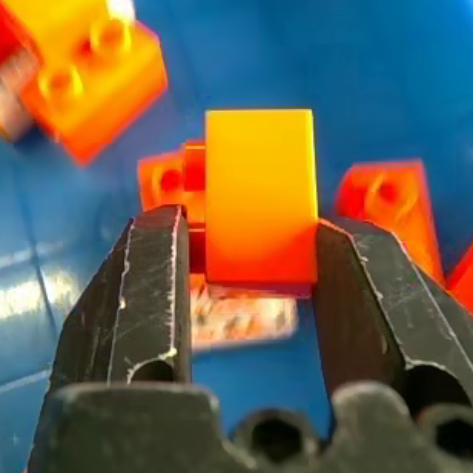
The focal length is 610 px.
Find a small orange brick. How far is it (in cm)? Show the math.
Location: (260, 198)
Edge pixels: (261, 109), (261, 291)
Apparent span = 291 - 109 = 182 px
Actual span: about 3.1 cm
Depth = focal length * actual span / apparent span = 610 * 3.1 / 182 = 10.4 cm
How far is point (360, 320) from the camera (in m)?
0.078
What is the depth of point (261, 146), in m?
0.102
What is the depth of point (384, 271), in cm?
8.0
